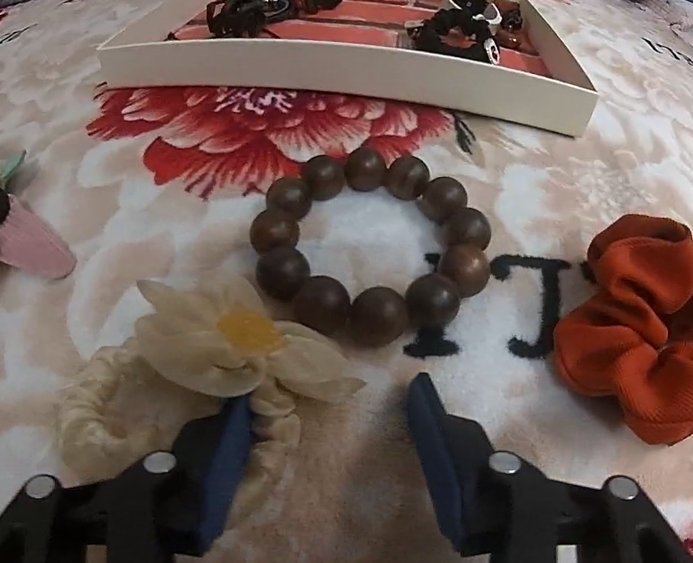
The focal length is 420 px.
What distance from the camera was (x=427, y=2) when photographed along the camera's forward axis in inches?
14.17

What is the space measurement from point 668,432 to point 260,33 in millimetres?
357

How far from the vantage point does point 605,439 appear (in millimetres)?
112

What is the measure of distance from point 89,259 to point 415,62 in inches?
7.61

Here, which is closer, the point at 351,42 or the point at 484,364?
the point at 484,364

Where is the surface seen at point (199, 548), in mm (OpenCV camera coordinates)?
(-26, 49, 62)

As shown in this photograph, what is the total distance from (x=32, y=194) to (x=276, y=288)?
0.534 feet

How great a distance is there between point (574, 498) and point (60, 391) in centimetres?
15.4

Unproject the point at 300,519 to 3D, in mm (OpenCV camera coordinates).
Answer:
(-12, 64, 99)

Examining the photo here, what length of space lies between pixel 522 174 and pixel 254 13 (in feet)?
0.779

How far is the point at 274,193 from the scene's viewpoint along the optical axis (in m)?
0.166

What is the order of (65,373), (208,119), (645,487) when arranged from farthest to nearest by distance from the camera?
(208,119) > (65,373) > (645,487)

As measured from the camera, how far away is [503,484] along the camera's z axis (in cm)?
7.1

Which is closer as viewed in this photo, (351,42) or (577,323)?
(577,323)

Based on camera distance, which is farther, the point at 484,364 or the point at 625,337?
the point at 484,364

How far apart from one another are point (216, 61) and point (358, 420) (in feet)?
0.720

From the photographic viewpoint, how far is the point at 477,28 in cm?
27.2

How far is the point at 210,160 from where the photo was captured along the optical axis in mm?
194

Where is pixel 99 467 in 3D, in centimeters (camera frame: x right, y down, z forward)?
(-7.1, 5.5, 9.8)

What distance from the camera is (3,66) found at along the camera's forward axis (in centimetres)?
31.6

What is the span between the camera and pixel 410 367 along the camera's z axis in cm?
13.3

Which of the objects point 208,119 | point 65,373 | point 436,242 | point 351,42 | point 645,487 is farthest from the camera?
point 351,42

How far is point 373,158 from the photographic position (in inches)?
6.98
